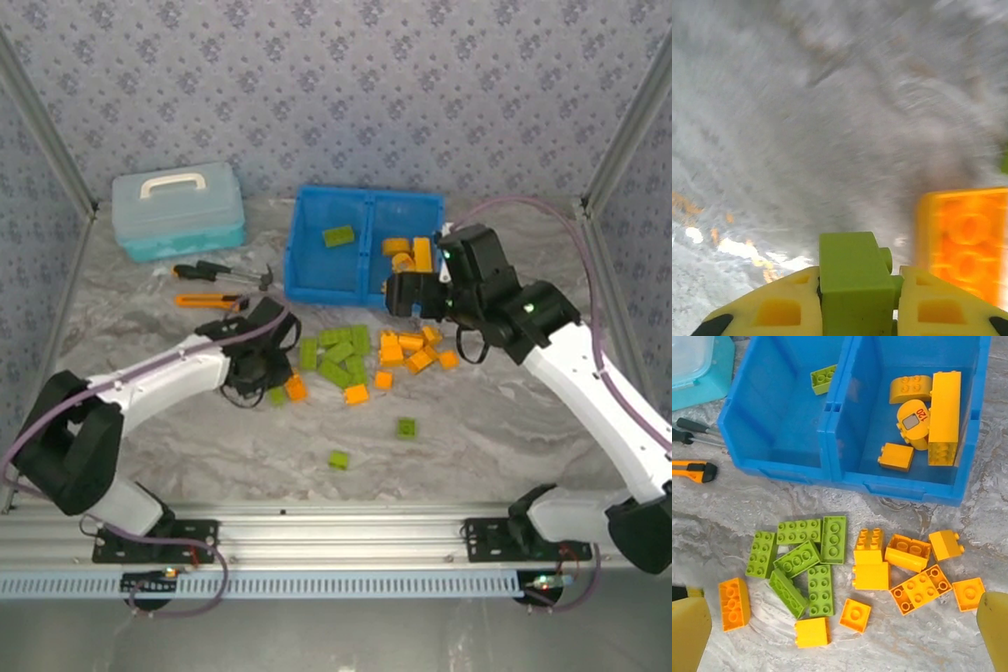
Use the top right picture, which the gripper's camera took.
1. How far from the camera would you say the green brick at <849, 268> is? Tell me briefly.
0.079 m.
2. Please give the horizontal and the vertical move that line up the jaws with the green brick at <849, 268>. Tell me briefly.
Just 0.002 m to the left and 0.015 m up.
